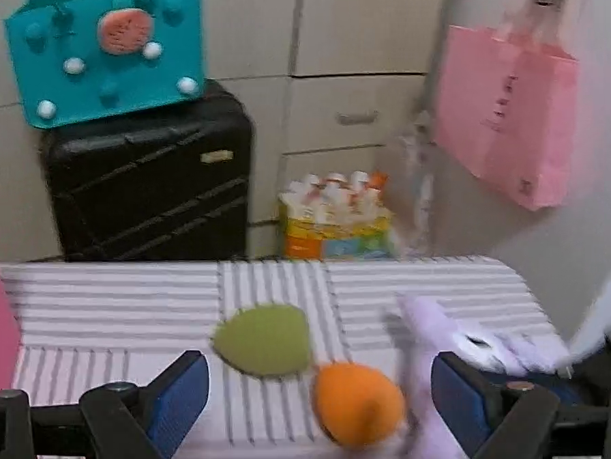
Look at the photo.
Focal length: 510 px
**Question:** Which way could the orange soft ball at <361, 407> slide in the image and risk hitting the green soft ball at <266, 343>, right or left?
**Answer:** left

**Question:** Would pushing the green soft ball at <266, 343> toward the orange soft ball at <361, 407> send it rightward in this image?
**Answer:** yes

